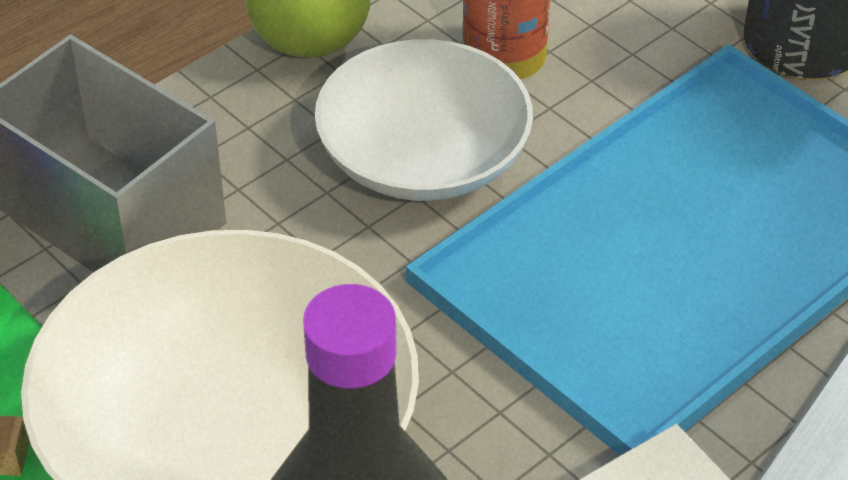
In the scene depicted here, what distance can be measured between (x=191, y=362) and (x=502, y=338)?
0.531ft

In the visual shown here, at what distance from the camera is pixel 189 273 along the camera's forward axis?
3.188ft

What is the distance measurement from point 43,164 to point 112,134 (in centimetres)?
8.9

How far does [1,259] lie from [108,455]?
0.159 m

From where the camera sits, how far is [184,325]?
971mm

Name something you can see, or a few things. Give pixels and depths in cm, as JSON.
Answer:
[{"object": "bin", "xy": [108, 147], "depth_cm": 107.2}, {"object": "bowl", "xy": [187, 360], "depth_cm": 96.6}]

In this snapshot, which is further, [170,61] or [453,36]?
[170,61]

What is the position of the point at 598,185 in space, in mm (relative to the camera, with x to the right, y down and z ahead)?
(99, -31, 1056)

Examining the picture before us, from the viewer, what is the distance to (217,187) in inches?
39.94

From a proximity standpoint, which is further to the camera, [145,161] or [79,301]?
[145,161]

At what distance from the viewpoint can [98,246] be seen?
3.251ft

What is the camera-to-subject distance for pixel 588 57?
113.4cm

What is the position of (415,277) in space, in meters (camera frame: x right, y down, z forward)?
(-0.005, 0.020, 0.999)

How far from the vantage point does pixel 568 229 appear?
1.033 meters

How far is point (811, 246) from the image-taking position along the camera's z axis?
1.025 metres

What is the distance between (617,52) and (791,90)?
110mm

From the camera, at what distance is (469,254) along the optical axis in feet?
3.347

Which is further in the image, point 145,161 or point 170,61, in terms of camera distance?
point 170,61
